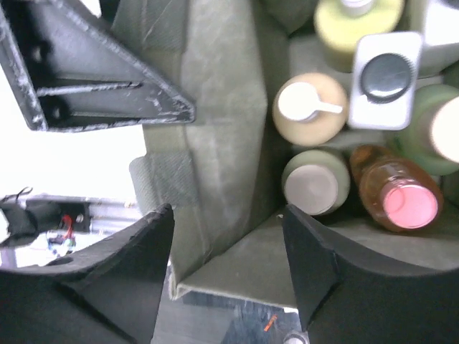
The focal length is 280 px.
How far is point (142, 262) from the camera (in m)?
0.091
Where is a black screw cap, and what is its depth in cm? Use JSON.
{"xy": [386, 79], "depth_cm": 20.0}
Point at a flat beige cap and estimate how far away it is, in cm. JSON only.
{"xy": [315, 183], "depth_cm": 24.9}
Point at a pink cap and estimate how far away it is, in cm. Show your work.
Location: (398, 193)
Edge pixels: (405, 185), (416, 228)
Size in the image = sqrt((416 - 405)**2 + (228 - 185)**2) = 44 px
Physical size ~ 2.9 cm
Distance from the camera = focal length * physical size / size in the image = 280 * 2.9 / 44 = 18.5 cm
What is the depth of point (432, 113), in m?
0.198
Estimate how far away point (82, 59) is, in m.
0.134
